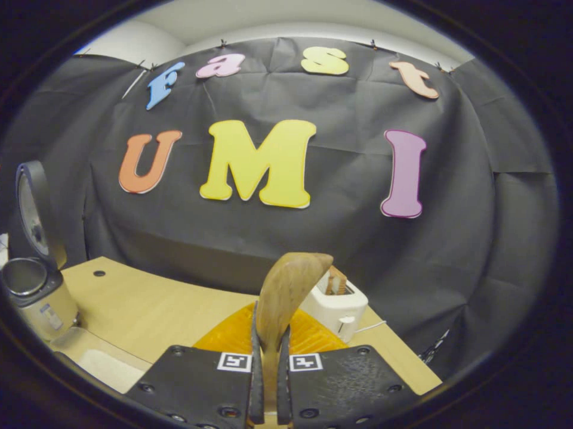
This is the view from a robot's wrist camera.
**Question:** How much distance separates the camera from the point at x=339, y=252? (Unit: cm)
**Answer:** 55.8 cm

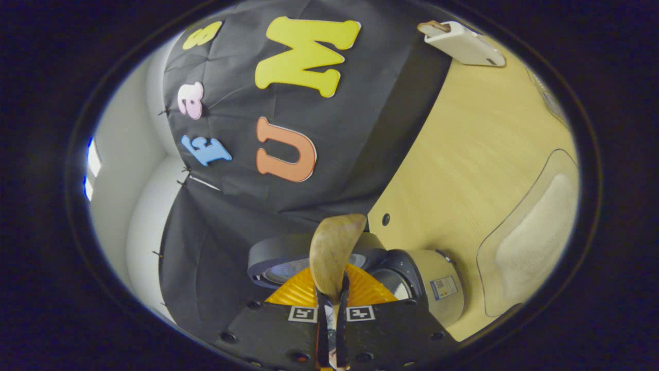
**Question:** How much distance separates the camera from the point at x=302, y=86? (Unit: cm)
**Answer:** 45.1 cm

